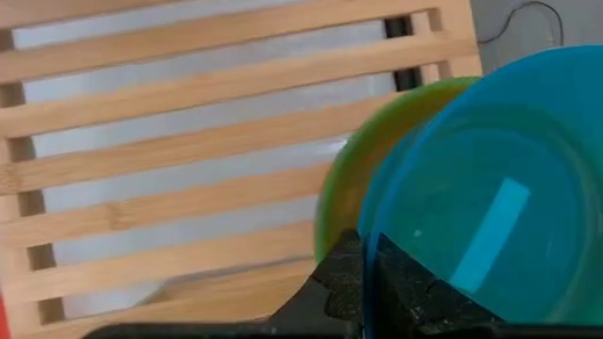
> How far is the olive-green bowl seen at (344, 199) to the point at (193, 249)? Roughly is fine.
9 centimetres
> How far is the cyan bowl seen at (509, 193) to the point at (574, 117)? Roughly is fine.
3 centimetres
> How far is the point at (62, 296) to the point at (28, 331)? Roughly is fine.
2 centimetres
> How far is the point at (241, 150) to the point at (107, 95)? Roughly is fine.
7 centimetres
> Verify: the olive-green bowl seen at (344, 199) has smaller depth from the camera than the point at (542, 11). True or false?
true
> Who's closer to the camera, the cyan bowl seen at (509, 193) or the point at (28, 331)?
the cyan bowl seen at (509, 193)
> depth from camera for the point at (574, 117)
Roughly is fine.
12 centimetres
